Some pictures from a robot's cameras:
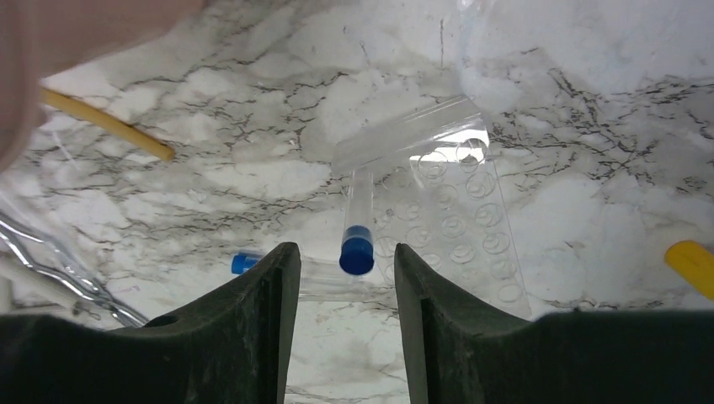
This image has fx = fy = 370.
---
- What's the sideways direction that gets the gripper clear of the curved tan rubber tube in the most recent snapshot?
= right
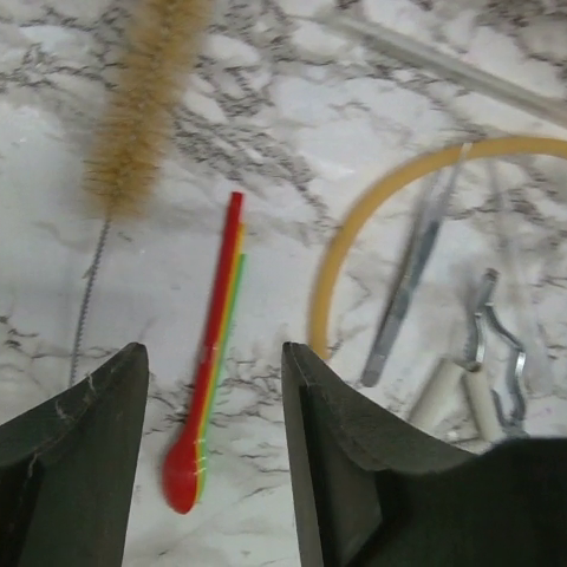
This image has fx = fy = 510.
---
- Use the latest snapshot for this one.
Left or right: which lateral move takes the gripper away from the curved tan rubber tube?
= left
